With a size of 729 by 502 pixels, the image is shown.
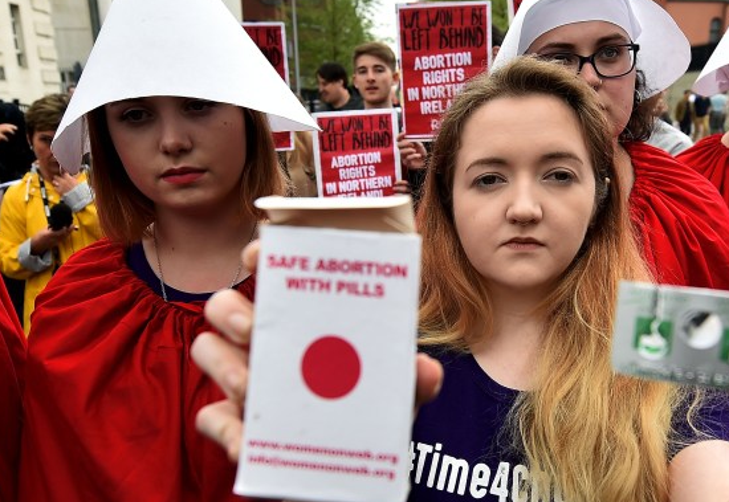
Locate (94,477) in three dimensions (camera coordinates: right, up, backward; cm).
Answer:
(-60, -53, -177)

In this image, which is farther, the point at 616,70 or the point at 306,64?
the point at 306,64

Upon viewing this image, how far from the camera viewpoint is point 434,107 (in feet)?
12.5

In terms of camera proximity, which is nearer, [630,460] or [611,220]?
[630,460]

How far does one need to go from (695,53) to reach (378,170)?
1028 inches

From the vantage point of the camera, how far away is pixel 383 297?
2.98 feet

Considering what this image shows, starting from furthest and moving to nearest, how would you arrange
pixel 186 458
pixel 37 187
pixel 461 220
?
pixel 37 187 > pixel 186 458 > pixel 461 220

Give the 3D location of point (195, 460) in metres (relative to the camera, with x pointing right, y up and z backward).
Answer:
(-0.38, -0.49, -1.74)

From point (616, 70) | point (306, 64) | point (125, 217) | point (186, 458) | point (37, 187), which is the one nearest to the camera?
point (186, 458)

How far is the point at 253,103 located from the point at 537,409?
1.03 meters

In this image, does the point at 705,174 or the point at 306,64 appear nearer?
the point at 705,174

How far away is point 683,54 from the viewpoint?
3.16 metres

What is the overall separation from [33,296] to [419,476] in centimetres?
320

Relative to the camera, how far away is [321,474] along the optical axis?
0.91 metres

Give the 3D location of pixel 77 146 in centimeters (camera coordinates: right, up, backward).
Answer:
(-77, 28, -225)

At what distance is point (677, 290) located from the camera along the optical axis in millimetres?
828

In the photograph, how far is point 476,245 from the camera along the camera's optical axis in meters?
1.43

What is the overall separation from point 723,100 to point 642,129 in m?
13.6

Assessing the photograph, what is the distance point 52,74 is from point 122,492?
82.8 feet

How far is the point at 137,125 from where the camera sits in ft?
6.48

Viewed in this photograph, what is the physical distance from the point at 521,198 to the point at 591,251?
25 cm

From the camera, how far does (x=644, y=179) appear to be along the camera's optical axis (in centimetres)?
233

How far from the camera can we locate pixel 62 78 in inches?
1056
